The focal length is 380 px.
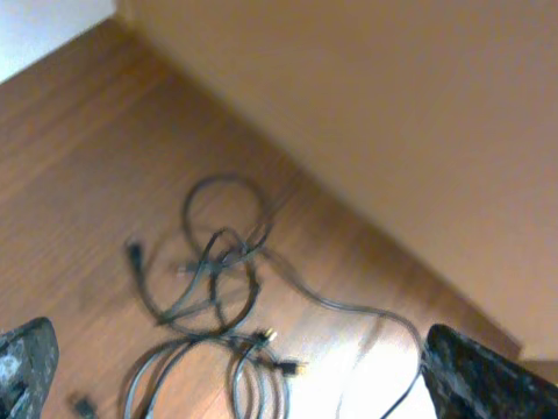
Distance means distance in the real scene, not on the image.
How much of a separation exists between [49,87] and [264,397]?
0.51 metres

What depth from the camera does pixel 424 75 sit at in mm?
366

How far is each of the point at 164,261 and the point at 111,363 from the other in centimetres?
13.1

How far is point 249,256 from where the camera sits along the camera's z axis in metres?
0.50

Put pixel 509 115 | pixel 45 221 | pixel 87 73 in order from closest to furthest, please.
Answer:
pixel 509 115 → pixel 45 221 → pixel 87 73

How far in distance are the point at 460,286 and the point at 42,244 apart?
558mm

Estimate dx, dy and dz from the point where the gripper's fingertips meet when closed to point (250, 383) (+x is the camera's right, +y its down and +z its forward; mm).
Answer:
(-25, 170, 348)

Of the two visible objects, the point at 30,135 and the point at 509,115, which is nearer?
the point at 509,115

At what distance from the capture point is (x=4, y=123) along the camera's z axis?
0.47 meters

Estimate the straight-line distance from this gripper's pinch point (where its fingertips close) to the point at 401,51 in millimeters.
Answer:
348

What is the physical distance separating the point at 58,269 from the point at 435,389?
1.480 ft

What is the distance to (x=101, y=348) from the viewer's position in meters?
0.41

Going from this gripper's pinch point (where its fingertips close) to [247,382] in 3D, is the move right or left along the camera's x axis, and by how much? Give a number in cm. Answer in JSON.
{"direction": "left", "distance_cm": 2.9}

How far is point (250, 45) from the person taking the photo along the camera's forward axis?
0.47m

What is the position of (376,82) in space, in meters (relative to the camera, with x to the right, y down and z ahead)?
(0.100, -0.133, 0.403)

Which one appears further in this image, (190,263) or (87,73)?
(87,73)

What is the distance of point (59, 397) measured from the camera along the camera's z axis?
0.38 metres

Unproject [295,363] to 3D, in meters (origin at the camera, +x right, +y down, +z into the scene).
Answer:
(0.020, 0.188, 0.464)

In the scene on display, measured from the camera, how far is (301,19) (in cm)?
40.3

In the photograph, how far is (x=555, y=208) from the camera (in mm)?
382

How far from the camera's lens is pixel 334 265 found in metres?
0.53

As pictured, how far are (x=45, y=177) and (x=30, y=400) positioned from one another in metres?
0.47

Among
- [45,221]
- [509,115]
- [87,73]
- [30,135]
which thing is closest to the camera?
[509,115]

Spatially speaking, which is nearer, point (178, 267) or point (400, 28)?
point (400, 28)

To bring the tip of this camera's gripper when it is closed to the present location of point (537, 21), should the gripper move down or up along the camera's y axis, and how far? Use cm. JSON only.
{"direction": "up", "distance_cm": 17.0}

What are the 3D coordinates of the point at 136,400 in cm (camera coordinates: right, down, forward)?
(-15.7, 21.1, 40.2)

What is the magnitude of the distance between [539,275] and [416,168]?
0.597 feet
